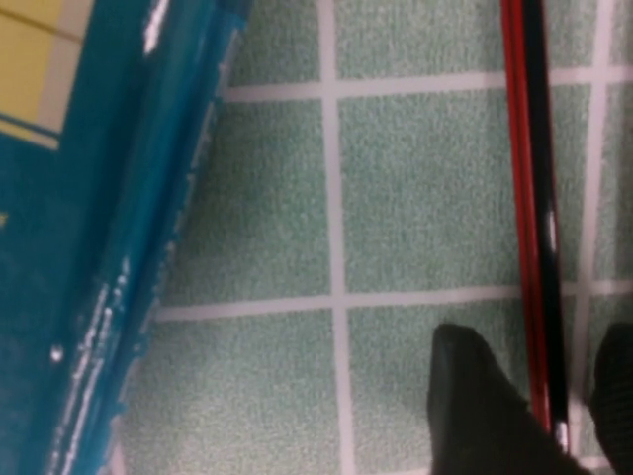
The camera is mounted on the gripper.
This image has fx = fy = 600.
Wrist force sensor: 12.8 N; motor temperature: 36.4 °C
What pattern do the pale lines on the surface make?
A square grid
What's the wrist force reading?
12.8 N
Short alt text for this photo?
Gripper over a thin red-and-black stick beside a shiny blue object
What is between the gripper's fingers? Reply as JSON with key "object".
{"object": "thin red and black stick, like a pen or pencil"}
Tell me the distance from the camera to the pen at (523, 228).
0.108 m
